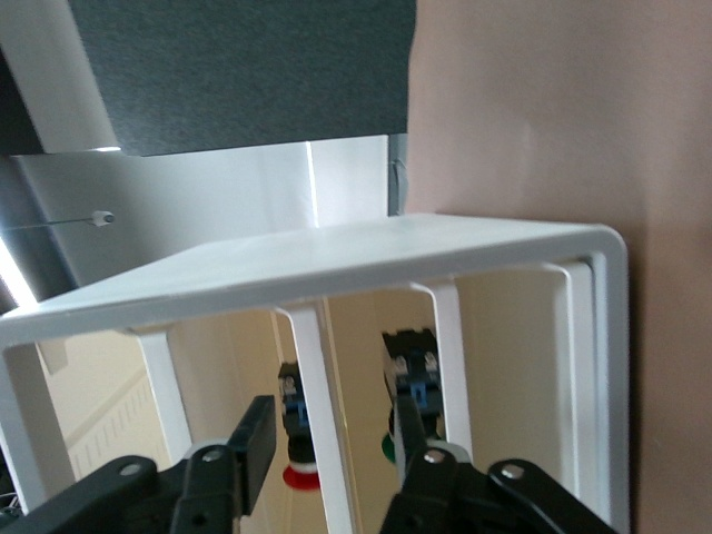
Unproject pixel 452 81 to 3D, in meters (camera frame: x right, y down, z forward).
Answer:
(0.091, -0.186, 0.420)

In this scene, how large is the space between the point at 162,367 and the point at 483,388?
0.251 meters

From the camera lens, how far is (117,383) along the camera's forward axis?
0.263 m

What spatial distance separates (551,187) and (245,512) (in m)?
0.247

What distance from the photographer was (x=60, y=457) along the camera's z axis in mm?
203

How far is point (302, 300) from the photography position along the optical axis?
0.194 metres

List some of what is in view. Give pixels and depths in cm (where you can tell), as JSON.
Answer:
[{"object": "red-capped button", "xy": [295, 475], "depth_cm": 28.1}, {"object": "green-capped button", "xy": [389, 448]}]

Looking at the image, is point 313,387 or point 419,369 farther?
point 419,369

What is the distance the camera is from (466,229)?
0.267 meters

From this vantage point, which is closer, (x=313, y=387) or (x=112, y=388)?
(x=313, y=387)

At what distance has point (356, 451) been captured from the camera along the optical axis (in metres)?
0.273

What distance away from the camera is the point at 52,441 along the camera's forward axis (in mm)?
200

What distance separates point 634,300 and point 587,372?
0.137 ft

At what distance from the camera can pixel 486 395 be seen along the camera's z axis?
0.349 m

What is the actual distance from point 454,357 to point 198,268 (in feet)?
0.528

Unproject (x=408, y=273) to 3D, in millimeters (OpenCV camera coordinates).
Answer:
(22, 1, 192)

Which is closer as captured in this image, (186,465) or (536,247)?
(186,465)

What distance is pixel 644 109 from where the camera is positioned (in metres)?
0.191
